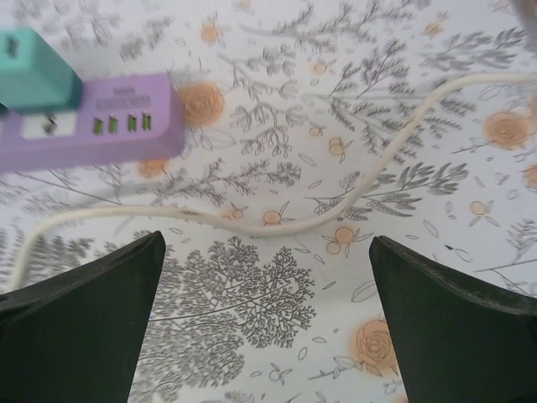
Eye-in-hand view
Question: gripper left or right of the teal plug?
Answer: right

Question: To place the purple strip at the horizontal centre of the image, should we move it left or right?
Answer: right

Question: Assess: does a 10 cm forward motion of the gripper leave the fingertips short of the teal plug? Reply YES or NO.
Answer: NO

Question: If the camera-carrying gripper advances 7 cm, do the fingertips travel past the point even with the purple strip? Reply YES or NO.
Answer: NO

